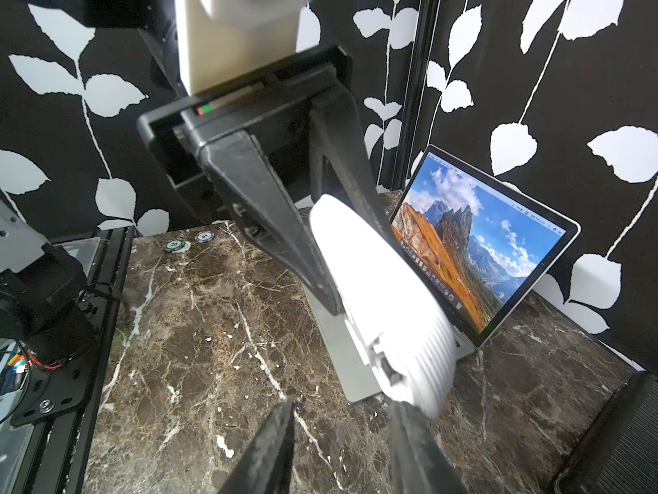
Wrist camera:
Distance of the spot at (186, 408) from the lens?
about 0.347 m
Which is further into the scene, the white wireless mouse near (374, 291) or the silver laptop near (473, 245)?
the silver laptop
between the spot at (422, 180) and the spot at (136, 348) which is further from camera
the spot at (422, 180)
